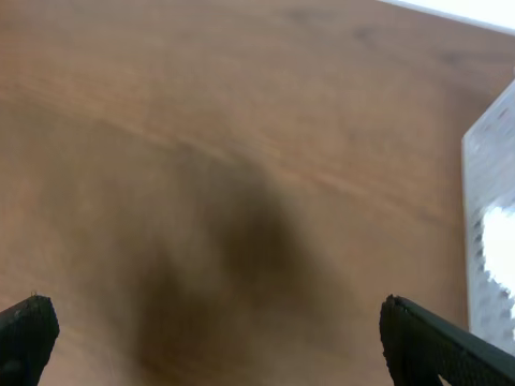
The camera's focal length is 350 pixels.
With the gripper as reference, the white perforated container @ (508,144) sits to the right.
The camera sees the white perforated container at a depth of 27.3 cm.
